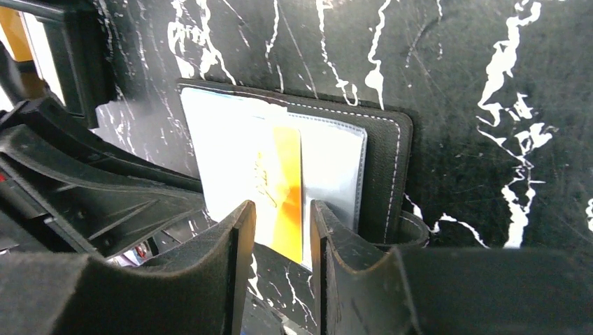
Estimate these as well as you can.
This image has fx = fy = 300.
Where's the card holder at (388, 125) relative to the claw, left or right?
right
How far does the TCP still need to travel forward to reach the level of the orange credit card at (278, 202)?
around 13 mm
